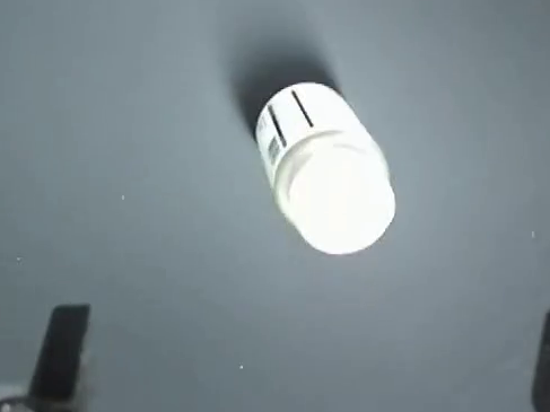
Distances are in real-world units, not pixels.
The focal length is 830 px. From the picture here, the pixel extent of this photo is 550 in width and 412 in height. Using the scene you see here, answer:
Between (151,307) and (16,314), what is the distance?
0.262ft

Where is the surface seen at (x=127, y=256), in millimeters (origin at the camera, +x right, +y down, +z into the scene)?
(-84, 29, 462)

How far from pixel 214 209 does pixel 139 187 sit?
0.043 m

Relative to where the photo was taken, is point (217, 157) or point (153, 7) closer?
point (153, 7)

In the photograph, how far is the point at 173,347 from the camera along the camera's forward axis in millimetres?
489

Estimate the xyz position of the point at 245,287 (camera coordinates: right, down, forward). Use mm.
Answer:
(-17, 47, 479)

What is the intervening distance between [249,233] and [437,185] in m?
0.105

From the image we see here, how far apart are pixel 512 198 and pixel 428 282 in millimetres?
65

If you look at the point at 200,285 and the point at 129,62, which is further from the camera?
the point at 200,285

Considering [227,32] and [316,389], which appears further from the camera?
[316,389]

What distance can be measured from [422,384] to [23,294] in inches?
9.82

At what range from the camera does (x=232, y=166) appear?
448mm

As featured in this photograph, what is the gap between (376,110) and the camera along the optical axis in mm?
446

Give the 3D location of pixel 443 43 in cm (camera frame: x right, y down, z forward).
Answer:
(8.3, -8.2, 43.7)

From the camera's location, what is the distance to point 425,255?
1.591ft

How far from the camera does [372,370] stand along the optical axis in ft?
1.682

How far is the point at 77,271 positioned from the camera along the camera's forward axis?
1.515ft

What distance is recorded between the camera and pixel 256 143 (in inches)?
16.91

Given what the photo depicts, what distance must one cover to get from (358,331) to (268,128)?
157mm

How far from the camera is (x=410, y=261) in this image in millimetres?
485

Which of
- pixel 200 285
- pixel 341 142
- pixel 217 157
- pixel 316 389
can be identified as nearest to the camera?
pixel 341 142

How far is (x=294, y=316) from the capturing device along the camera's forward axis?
49.1 cm

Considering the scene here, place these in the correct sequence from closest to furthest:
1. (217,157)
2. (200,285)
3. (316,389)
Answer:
(217,157) < (200,285) < (316,389)
